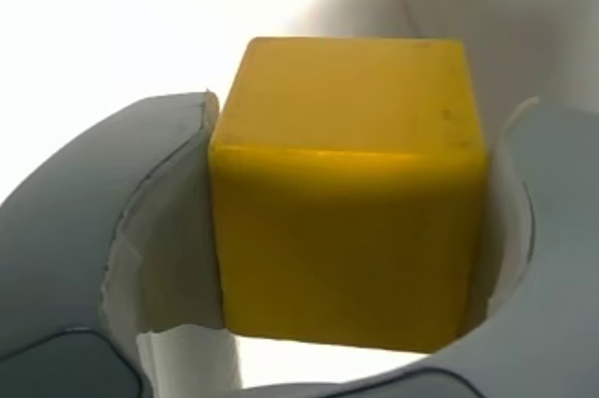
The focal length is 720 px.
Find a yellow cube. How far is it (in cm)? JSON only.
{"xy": [347, 188], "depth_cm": 10.1}
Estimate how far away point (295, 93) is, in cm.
11.4
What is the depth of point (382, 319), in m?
0.11
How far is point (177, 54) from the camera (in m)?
0.23
